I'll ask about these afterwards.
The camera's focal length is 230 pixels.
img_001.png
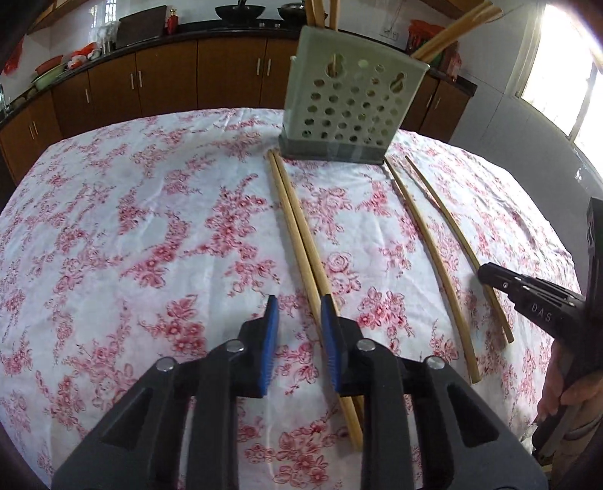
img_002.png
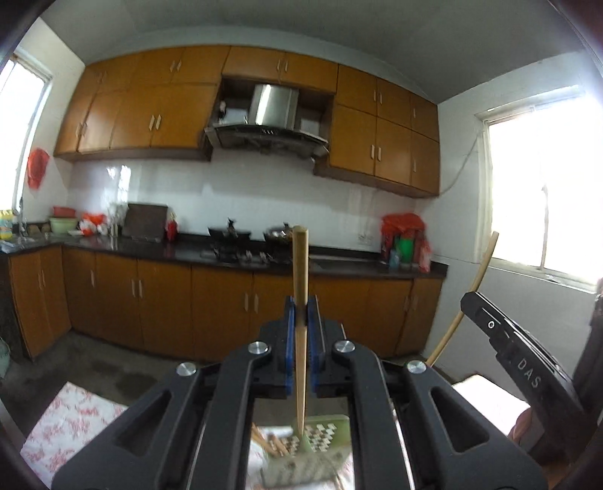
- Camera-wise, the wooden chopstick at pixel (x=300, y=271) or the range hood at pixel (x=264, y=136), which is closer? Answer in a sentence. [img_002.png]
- Of the wooden chopstick at pixel (x=300, y=271) and the range hood at pixel (x=264, y=136), the shallower in depth is the wooden chopstick.
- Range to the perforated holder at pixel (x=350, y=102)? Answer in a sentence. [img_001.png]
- The perforated holder at pixel (x=350, y=102) is at a depth of 19 centimeters.
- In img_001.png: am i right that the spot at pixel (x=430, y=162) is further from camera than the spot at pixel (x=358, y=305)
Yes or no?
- Yes.
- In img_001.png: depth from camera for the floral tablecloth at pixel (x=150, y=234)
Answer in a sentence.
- The depth at the floral tablecloth at pixel (x=150, y=234) is 15 centimeters.
